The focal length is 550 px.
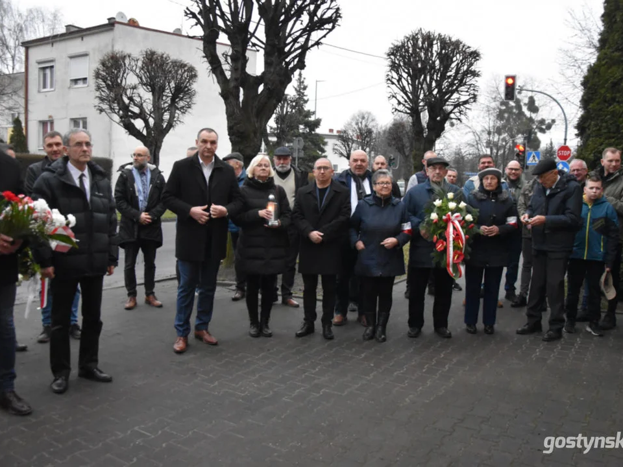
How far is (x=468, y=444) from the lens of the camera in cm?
394

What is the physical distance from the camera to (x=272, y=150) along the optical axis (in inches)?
1410

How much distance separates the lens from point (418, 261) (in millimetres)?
6658

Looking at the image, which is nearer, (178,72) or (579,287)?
(579,287)

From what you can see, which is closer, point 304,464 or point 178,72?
point 304,464

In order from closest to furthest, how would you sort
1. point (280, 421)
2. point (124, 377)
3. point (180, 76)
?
point (280, 421) → point (124, 377) → point (180, 76)

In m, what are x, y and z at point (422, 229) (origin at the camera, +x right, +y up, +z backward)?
(1.31, 0.05, -6.52)

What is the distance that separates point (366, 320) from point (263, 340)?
1303 millimetres

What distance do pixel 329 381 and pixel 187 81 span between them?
968 inches

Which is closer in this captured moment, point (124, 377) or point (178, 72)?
point (124, 377)

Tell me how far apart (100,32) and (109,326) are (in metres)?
31.0

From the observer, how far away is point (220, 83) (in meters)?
11.1

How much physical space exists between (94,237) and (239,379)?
6.10 feet

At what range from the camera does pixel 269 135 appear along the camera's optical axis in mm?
44626

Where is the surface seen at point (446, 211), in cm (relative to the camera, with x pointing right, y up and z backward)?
(158, 26, -640)

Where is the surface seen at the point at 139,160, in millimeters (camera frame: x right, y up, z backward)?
(-2393, 1019, -7775)

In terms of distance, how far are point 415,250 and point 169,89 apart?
23465 millimetres

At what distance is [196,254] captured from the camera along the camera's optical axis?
603 cm

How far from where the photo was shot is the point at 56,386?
4.87m

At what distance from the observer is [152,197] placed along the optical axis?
786 cm

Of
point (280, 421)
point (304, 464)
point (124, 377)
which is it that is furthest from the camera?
point (124, 377)

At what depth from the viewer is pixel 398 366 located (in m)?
5.65

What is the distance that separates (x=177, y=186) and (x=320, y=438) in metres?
3.28
